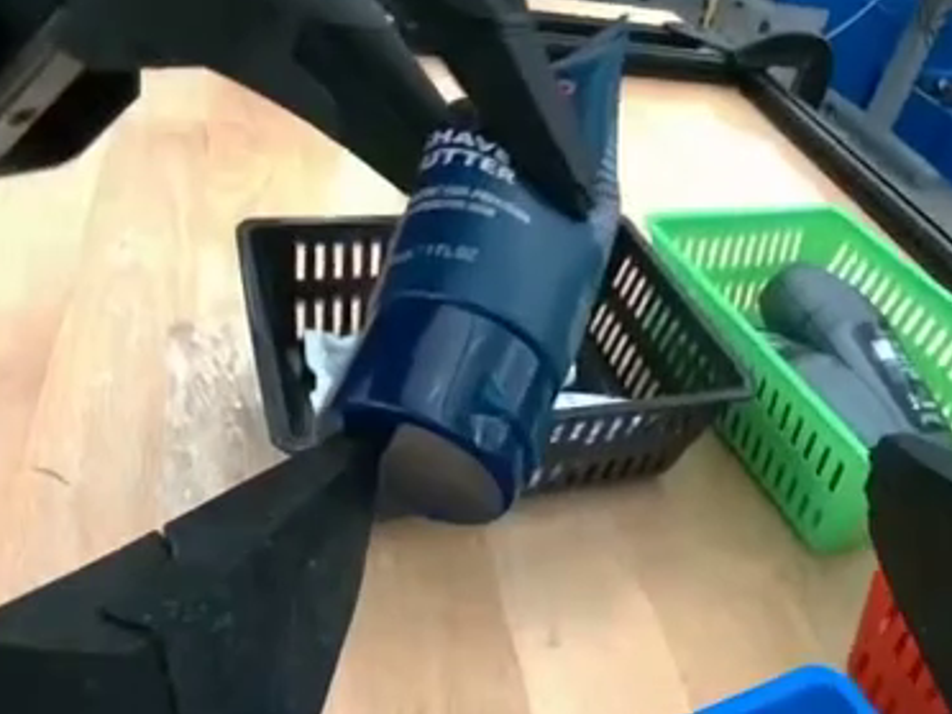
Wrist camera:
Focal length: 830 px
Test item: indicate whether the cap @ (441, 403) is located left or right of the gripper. Left
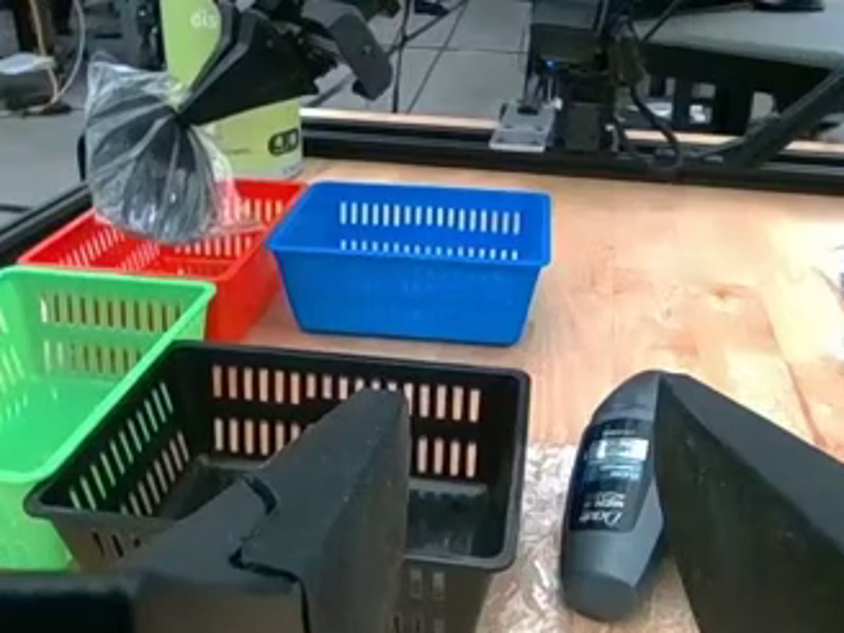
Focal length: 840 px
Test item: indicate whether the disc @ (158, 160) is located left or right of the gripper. Left
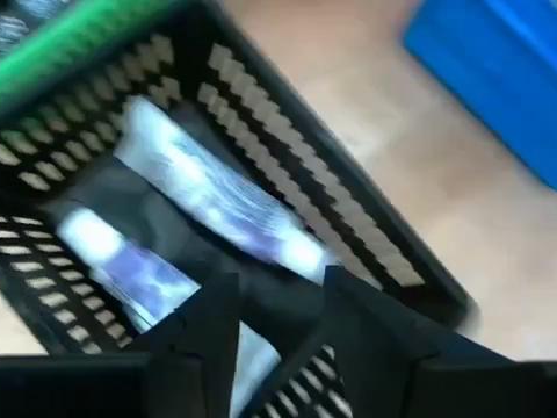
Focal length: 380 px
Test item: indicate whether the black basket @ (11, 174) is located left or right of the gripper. Left
